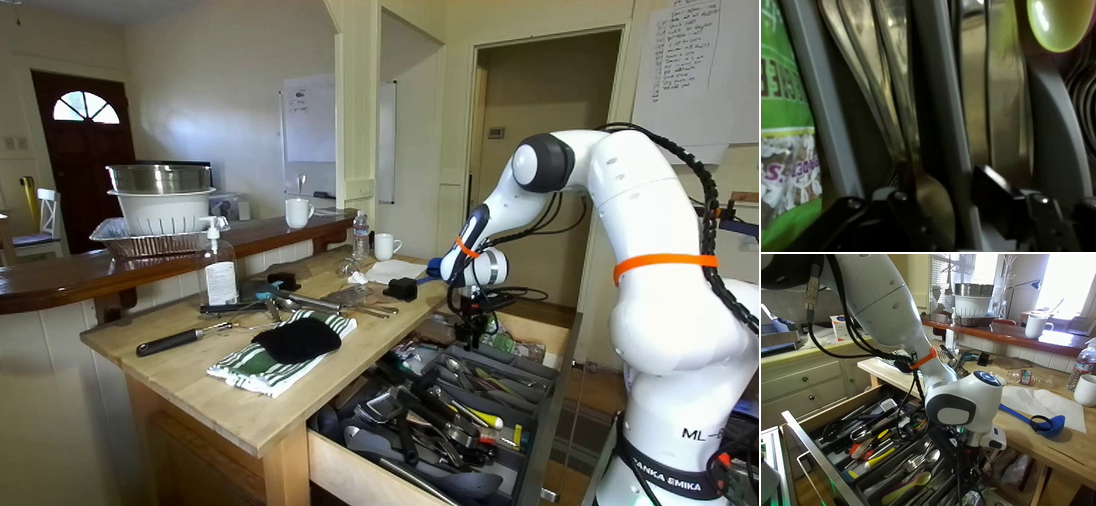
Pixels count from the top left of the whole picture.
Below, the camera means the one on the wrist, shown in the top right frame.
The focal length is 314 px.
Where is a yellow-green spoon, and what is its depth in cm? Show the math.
Location: (1059, 21)
Opposite edges: (1029, 23), (1094, 23)
Apparent size = 1094 - 1029 = 65 px
Physical size ~ 3.2 cm
Distance from the camera = focal length * physical size / apparent size = 314 * 3.2 / 65 = 15.5 cm
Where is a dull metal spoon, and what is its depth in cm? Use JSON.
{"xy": [937, 200], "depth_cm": 18.3}
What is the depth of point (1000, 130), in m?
0.19
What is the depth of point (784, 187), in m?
0.12
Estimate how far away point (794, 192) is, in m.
0.13
